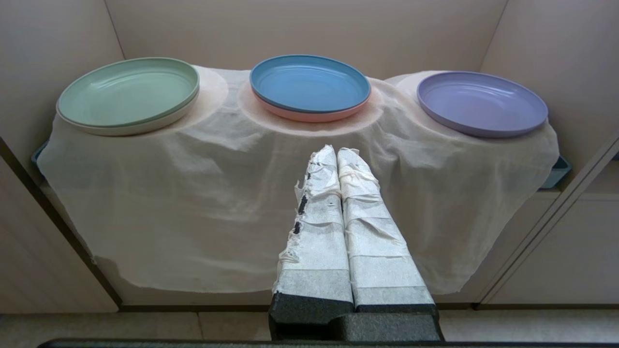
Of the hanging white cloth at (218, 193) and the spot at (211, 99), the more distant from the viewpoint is the spot at (211, 99).
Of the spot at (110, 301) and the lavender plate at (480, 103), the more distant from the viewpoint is the spot at (110, 301).
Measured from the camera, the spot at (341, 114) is 45.9 centimetres away.
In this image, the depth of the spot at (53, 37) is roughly 48.2 centimetres.
